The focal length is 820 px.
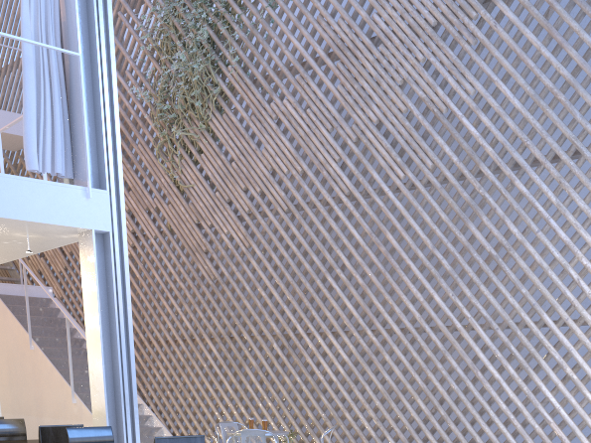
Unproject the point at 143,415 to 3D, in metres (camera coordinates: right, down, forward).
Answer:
(-1.22, 1.42, 6.54)

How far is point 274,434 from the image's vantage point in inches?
165

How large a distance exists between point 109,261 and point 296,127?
2059mm

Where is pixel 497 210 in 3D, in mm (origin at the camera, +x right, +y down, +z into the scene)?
(1031, -66, 4560)

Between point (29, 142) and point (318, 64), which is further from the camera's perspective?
point (318, 64)

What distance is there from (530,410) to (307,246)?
1.81 meters

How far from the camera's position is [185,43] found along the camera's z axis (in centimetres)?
664

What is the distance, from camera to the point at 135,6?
7.34m

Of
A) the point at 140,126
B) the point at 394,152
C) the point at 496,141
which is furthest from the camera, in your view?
the point at 140,126

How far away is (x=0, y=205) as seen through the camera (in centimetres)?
372

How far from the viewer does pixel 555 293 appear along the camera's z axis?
5.50m

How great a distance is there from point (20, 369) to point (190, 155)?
7.29ft

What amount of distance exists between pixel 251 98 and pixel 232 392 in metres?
1.83

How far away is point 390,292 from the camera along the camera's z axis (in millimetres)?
5081

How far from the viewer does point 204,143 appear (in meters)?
6.38

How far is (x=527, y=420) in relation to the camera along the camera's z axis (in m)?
4.21

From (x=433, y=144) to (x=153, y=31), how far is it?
278 cm

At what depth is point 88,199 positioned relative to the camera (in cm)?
395

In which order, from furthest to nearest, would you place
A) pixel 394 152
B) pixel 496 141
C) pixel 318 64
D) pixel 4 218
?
pixel 318 64 → pixel 394 152 → pixel 496 141 → pixel 4 218

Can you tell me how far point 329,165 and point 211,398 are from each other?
189cm

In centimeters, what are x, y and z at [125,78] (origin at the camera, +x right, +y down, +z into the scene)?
(-123, -93, 722)

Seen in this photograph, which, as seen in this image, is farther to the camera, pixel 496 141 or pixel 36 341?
pixel 36 341

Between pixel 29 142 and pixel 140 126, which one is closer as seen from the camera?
pixel 29 142
